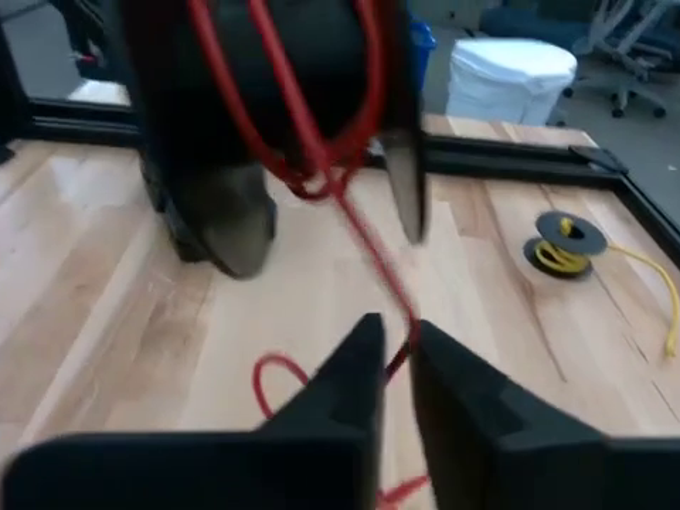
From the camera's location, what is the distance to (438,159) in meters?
0.558

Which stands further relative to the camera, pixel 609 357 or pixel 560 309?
pixel 560 309

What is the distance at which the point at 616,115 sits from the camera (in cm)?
296.0

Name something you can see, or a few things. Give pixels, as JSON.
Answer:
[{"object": "yellow-tan cord", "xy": [563, 261]}]

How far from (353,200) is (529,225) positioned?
0.633 feet

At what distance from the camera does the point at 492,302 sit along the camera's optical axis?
394 mm

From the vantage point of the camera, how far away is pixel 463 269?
42.5 cm

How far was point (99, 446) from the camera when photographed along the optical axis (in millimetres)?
35

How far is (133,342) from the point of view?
0.331 metres

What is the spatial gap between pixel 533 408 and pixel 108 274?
0.382 meters

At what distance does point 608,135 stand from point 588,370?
287.8 cm

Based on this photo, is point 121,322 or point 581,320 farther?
point 581,320

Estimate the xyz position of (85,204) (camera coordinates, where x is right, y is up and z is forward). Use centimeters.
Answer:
(-24.5, 4.9, 44.8)

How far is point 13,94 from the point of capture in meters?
0.504

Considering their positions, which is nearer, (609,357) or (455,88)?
(609,357)

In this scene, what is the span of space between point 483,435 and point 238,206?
2.39 inches

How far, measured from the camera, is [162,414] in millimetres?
290

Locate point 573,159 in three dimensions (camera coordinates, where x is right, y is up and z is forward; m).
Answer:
(0.308, 0.126, 0.593)
